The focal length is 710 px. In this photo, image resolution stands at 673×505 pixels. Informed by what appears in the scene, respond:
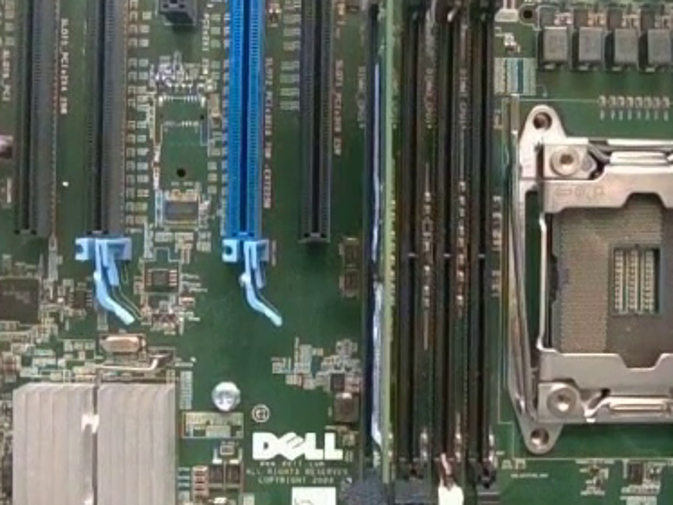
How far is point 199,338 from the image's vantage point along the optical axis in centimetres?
21.4

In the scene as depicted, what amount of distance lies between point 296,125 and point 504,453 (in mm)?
118

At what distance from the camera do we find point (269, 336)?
21.4 cm

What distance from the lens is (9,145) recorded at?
0.205 m

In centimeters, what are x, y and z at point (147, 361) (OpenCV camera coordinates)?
(-5.6, 3.3, 21.4)

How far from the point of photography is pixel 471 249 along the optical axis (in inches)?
8.32

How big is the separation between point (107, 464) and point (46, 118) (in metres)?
0.101

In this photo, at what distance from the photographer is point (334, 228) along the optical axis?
21.4 cm

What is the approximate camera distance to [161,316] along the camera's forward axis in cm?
21.4

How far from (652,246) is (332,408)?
0.355 ft

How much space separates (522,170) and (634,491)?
0.104 meters

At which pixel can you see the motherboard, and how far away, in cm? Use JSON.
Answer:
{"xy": [226, 69], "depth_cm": 21.4}

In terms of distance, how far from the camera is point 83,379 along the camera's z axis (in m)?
0.214

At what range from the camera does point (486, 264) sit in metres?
0.212

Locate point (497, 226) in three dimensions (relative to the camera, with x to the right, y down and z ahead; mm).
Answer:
(48, -8, 213)
